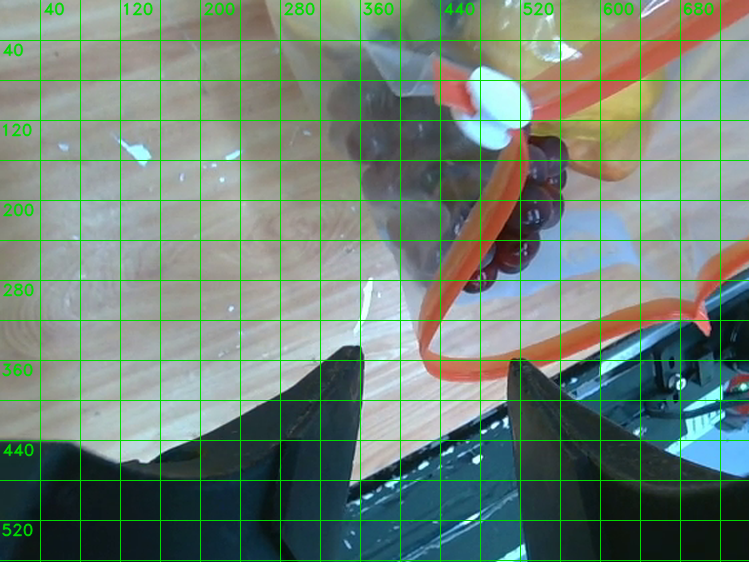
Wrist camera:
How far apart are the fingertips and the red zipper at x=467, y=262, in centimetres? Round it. About 3cm
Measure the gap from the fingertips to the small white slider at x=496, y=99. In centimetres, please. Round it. About 7cm
